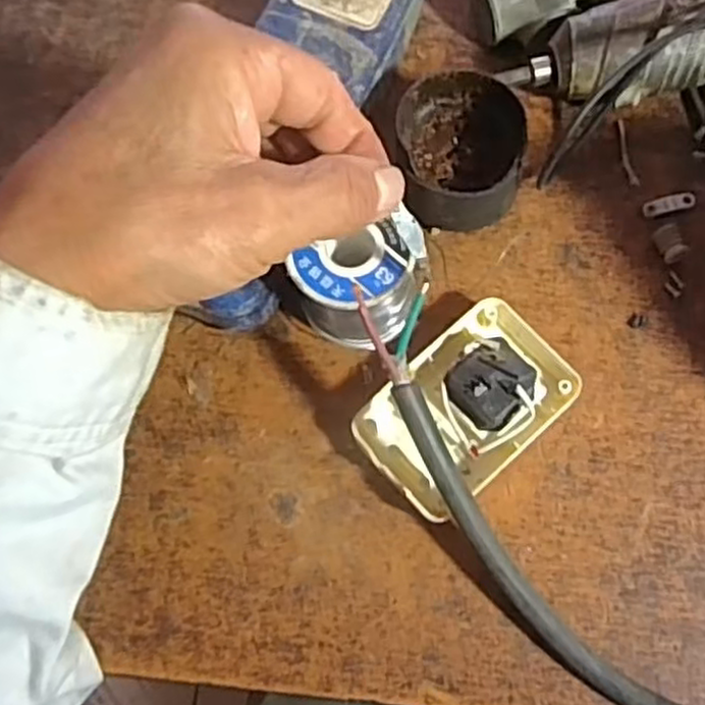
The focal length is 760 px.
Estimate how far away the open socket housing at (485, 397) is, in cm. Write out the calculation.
Endpoints: (386, 480), (540, 336)
Physical size ≈ 9.0 cm
Size in pixels = sqrt((540 - 386)^2 + (480 - 336)^2) = 211 px
Depth = focal length * physical size / size in pixels = 760 * 9.0 / 211 = 32.4 cm
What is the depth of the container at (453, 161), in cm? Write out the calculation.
Endpoints: (464, 70), (463, 233)
Physical size ≈ 7.4 cm
Size in pixels = sqrt((464 - 463)^2 + (233 - 70)^2) = 163 px
Depth = focal length * physical size / size in pixels = 760 * 7.4 / 163 = 34.5 cm
